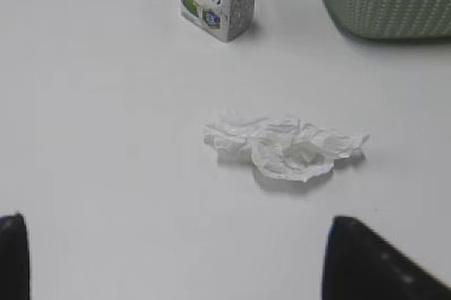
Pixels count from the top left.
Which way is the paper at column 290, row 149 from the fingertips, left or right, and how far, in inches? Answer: right: 4 in
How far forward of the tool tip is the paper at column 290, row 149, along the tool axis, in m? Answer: approx. 0.29 m
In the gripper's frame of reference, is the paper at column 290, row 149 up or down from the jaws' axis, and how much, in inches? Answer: down: 4 in
